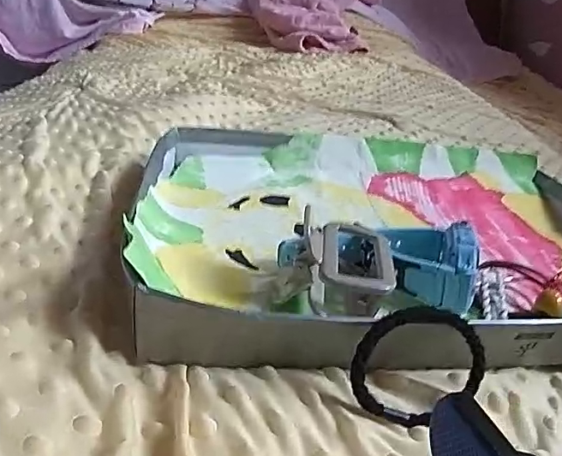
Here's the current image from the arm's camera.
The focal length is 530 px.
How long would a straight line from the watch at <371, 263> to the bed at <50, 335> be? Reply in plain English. About 16 cm.
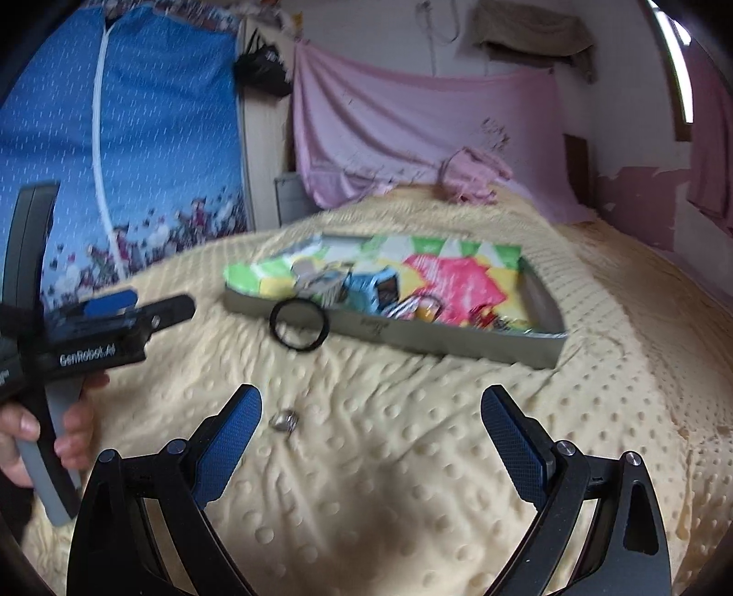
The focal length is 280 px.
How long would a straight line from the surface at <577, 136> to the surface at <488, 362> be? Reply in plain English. About 188 cm.
